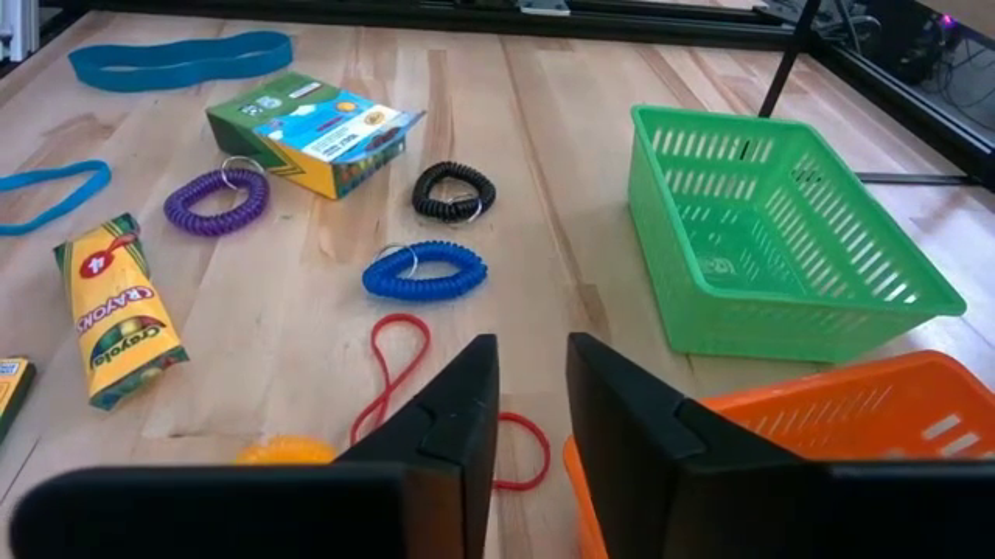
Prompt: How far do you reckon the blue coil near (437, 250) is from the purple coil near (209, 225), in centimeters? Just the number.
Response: 12.0

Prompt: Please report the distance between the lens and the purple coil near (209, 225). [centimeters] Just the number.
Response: 26.3

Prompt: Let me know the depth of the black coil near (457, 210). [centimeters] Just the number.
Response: 29.0

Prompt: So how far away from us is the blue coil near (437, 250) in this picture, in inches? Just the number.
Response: 10.4

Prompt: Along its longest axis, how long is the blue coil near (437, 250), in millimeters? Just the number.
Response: 59

